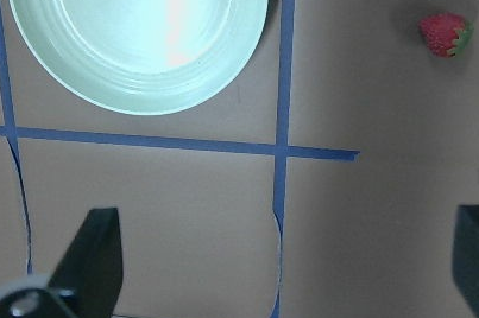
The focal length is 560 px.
### From the middle of the image, which direction, left or right, should a sideways sweep go so that it meets the strawberry at (x=446, y=32) on its way to the border?
Right.

### If the strawberry at (x=446, y=32) were pushed sideways toward the image's middle, would it go left or right?
Left.

